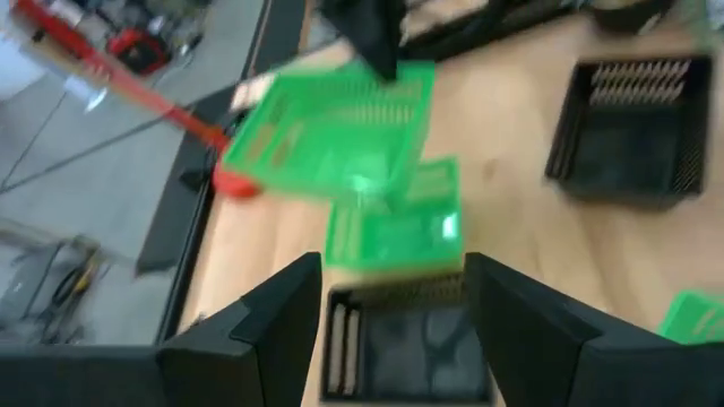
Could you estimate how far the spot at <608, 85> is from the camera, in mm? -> 388 mm.
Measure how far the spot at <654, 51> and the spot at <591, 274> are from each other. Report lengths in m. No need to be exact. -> 0.28 m.
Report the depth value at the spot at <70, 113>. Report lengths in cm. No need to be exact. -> 455 cm.
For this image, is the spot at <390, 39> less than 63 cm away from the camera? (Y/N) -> Y.
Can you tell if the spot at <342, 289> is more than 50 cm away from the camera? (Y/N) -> N.
